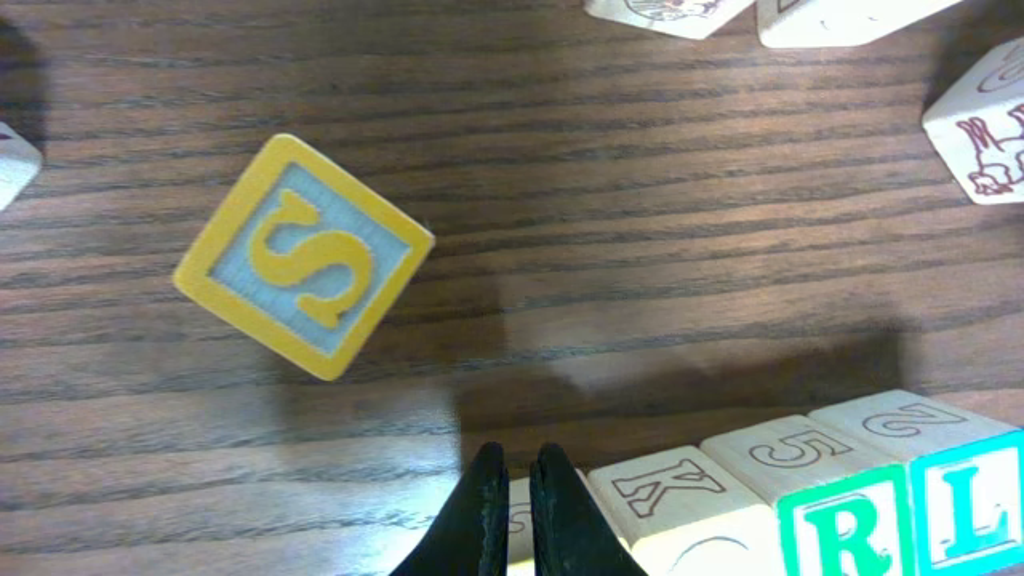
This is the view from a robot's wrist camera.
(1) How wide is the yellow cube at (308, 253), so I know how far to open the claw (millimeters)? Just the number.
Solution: 29
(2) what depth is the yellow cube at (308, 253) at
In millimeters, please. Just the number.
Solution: 82
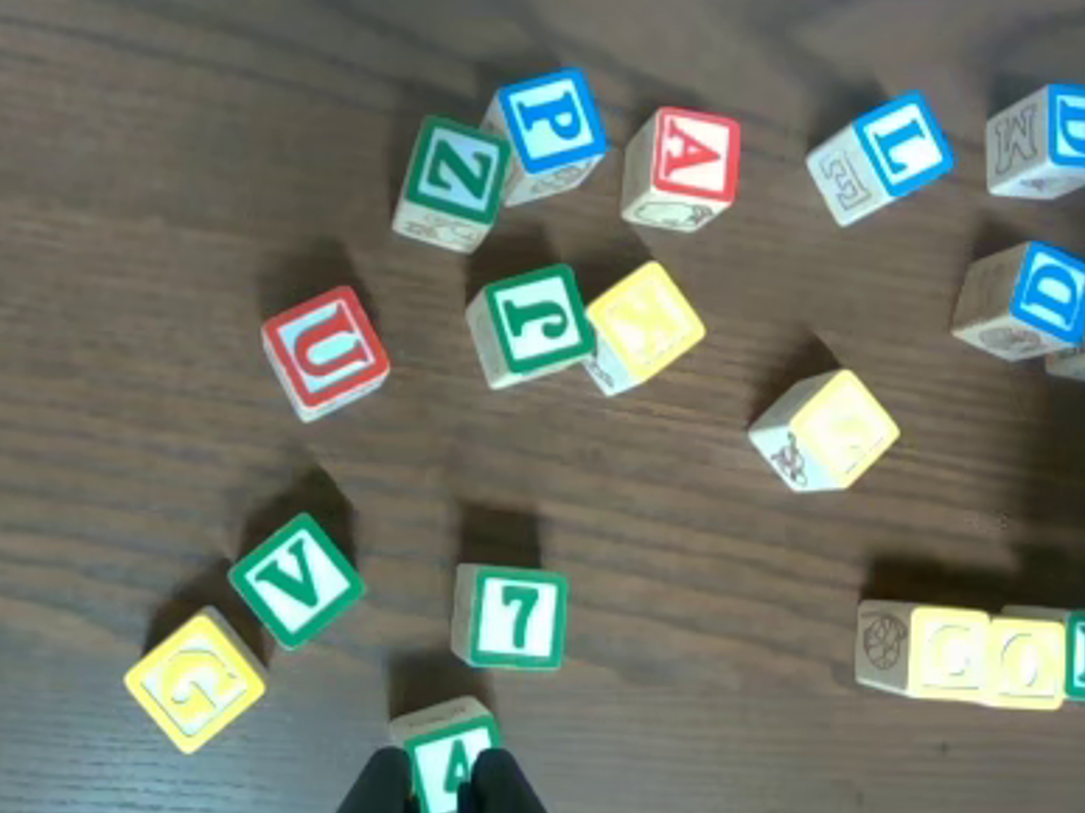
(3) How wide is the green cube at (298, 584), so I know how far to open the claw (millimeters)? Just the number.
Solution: 30
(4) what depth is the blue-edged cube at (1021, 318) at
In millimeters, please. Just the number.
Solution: 315
